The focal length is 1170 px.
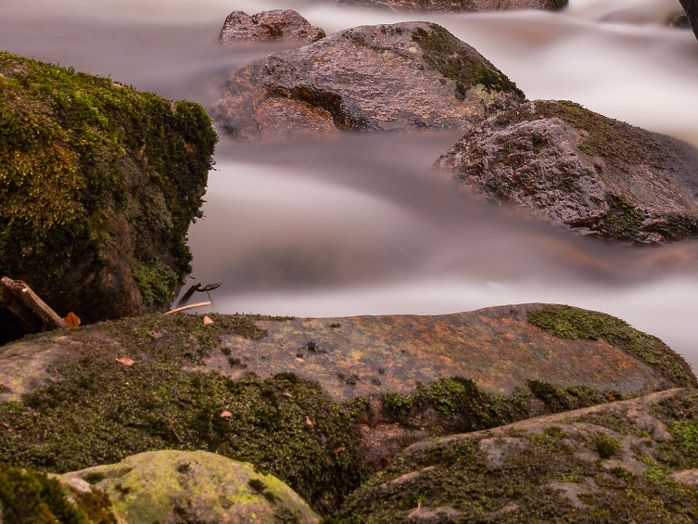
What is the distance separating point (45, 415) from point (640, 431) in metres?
1.33

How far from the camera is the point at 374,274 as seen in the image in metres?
4.75

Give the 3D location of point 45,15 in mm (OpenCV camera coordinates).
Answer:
(-2093, -1705, 7994)

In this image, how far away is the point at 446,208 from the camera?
5.26 meters

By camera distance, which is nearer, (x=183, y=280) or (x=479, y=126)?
(x=183, y=280)

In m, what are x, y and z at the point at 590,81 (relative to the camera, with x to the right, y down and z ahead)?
(1.53, -1.15, 7.41)

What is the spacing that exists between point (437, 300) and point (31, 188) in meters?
1.85

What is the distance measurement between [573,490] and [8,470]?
1184 mm

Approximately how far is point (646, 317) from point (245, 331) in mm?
1886

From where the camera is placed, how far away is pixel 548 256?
4.83 m

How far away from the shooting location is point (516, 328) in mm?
3492

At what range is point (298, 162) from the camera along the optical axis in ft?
18.8

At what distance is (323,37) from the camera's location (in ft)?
23.0

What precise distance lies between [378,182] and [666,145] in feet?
4.63

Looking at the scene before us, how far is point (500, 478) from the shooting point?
250 centimetres

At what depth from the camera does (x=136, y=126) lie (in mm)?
3745

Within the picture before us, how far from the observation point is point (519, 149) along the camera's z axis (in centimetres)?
527

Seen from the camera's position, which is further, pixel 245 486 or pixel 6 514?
pixel 245 486

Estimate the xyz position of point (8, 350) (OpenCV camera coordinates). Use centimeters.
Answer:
(-81, 21, 283)

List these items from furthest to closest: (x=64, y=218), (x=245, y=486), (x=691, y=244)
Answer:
(x=691, y=244)
(x=64, y=218)
(x=245, y=486)

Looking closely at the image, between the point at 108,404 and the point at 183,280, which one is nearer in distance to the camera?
the point at 108,404

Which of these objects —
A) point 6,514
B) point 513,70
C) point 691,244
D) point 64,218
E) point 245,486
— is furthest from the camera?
point 513,70

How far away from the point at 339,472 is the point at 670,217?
2.67 m
